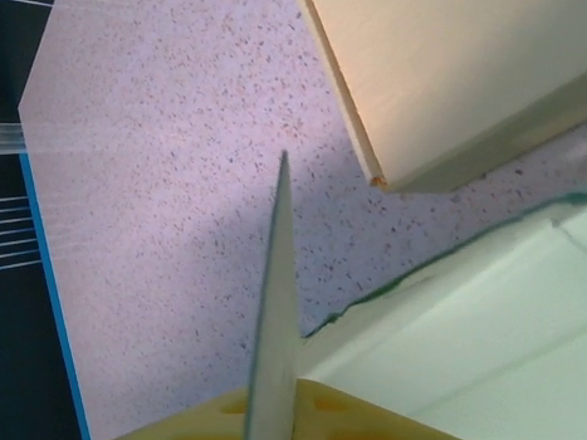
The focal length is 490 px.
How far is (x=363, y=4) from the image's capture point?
0.573 ft

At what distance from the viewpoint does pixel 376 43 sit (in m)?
0.173

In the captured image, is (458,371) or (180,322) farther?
(180,322)

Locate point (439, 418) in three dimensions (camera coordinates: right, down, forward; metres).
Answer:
(0.065, 0.088, 0.220)

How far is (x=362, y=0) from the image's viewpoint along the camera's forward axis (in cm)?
17.5

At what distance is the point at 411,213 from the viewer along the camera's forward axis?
8.68 inches

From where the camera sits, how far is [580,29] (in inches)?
4.96

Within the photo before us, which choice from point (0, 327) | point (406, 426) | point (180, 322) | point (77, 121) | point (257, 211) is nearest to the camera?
point (406, 426)

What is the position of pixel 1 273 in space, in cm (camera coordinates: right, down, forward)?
(-45.3, 8.3, 74.2)

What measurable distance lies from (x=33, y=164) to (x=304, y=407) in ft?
2.473

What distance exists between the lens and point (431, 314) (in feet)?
0.694

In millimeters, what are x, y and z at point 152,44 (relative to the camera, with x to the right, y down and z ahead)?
(-111, -138, 382)

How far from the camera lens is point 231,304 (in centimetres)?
34.3

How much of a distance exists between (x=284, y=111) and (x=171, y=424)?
0.224 m

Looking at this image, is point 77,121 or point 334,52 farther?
point 77,121

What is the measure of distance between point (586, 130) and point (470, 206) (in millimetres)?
49

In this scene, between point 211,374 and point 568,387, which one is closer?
point 568,387

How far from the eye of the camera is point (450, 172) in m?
0.178

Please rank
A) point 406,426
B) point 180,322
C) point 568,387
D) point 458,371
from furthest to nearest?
point 180,322, point 458,371, point 568,387, point 406,426

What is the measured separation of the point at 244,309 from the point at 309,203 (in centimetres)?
10.3

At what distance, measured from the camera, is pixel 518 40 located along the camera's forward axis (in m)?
0.137

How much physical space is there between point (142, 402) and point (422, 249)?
0.390 meters

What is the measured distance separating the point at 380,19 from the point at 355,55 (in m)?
0.016
